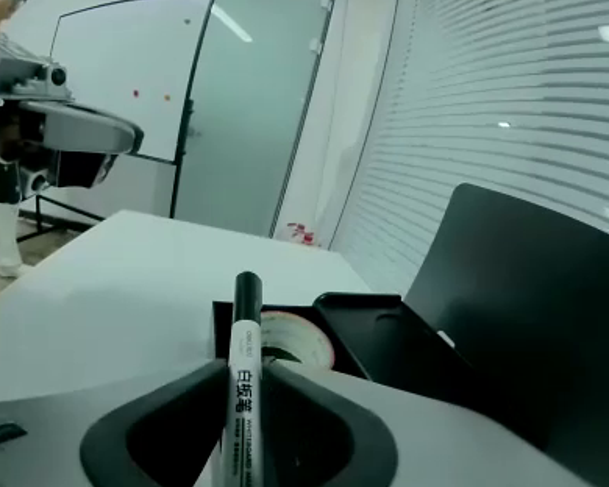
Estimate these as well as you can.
farther target (the surface at [100, 158], the surface at [299, 220])	the surface at [299, 220]
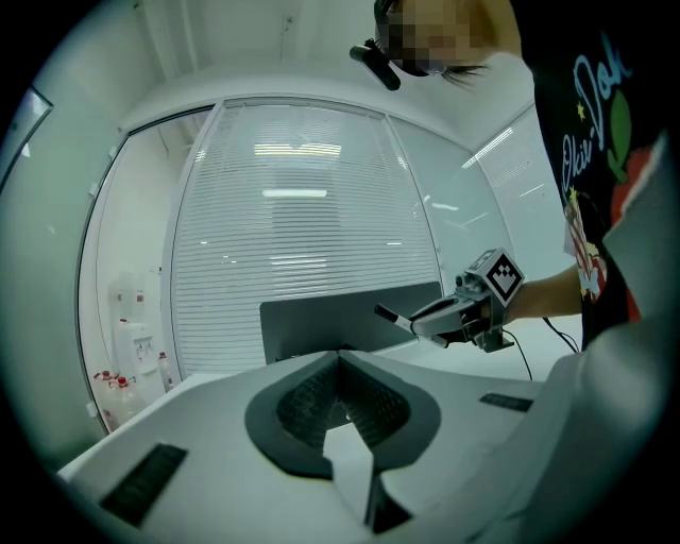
farther target (the surface at [211, 146], the surface at [443, 193])	the surface at [443, 193]
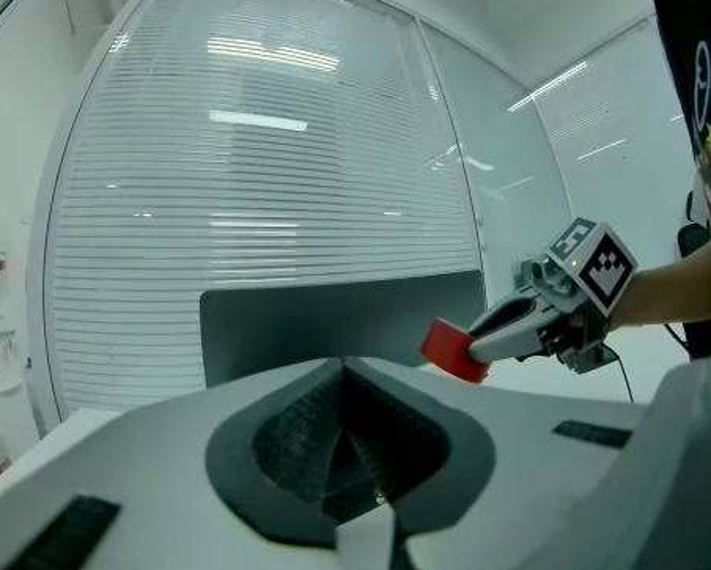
farther target (the surface at [378, 62], the surface at [324, 109])	the surface at [378, 62]
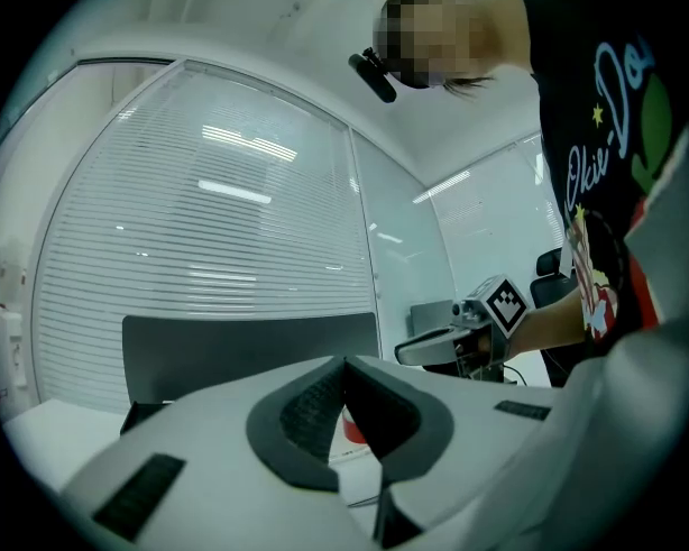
farther target (the surface at [404, 172], the surface at [200, 264])	the surface at [404, 172]
